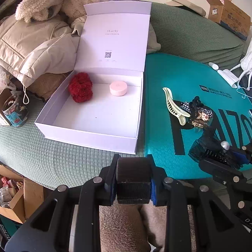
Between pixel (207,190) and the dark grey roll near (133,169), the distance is 6cm.
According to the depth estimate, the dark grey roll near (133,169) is 9cm from the camera.
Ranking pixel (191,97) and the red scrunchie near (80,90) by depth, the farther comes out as pixel (191,97).
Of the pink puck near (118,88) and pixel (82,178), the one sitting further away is the pink puck near (118,88).
